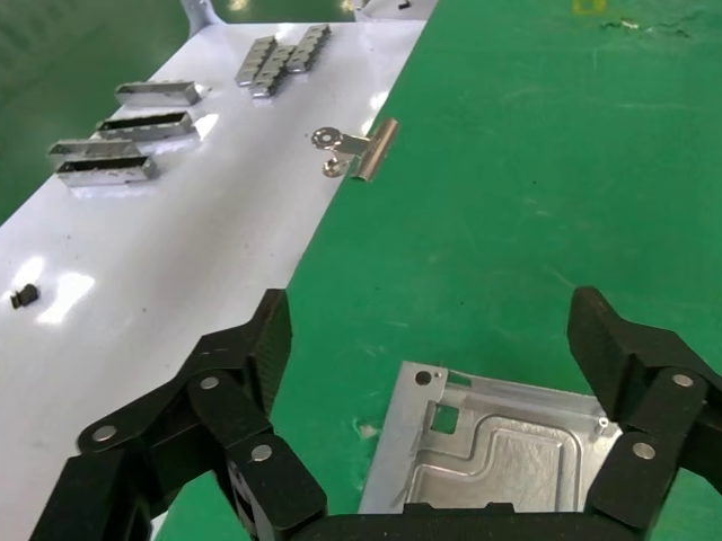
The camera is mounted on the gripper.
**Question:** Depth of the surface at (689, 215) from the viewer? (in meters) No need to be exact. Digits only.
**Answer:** 0.30

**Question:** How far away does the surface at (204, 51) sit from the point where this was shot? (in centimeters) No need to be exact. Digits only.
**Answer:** 84

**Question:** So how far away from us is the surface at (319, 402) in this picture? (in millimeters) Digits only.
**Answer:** 273

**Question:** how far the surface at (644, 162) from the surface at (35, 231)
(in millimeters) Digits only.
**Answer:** 647

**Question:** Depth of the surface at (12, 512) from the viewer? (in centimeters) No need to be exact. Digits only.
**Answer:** 39

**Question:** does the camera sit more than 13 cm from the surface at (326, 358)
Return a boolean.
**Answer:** true

